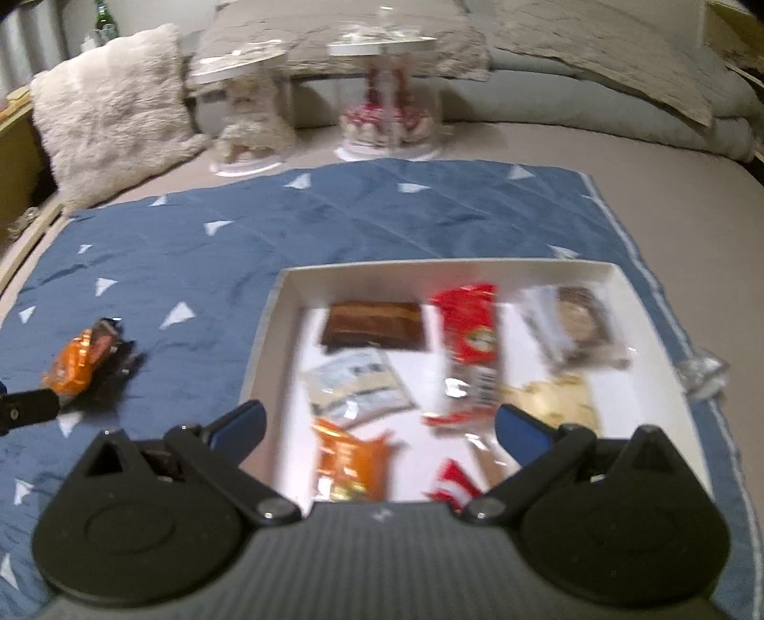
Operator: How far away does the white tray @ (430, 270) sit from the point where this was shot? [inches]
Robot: 12.1 inches.
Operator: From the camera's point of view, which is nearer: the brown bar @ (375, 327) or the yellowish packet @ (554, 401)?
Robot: The yellowish packet.
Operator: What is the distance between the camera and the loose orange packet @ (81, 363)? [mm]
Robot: 238 millimetres.
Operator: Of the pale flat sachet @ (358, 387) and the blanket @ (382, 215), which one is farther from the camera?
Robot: The blanket.
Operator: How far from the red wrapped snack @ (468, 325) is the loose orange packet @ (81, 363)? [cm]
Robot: 35.0 centimetres.
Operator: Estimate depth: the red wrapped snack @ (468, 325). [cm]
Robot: 27.6 centimetres.
